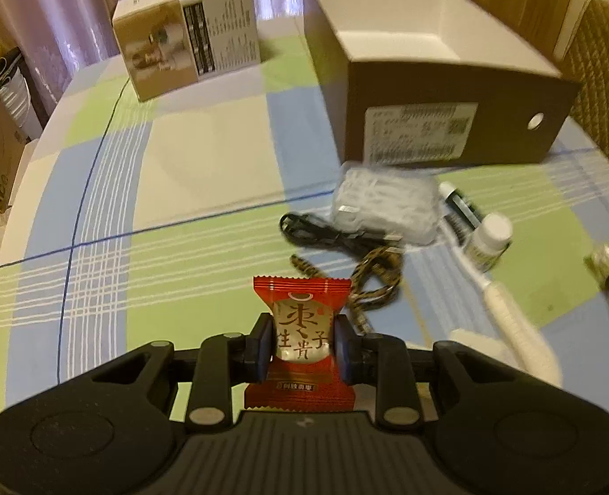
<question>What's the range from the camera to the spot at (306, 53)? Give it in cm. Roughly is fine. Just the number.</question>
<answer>44</answer>
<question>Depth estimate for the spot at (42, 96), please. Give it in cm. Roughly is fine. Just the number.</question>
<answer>109</answer>
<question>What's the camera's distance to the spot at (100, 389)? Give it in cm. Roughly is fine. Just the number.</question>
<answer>6</answer>
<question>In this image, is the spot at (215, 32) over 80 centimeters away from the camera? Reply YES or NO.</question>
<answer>NO</answer>
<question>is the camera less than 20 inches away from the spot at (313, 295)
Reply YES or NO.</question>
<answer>YES</answer>
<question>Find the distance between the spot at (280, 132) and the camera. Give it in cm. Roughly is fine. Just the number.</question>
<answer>34</answer>
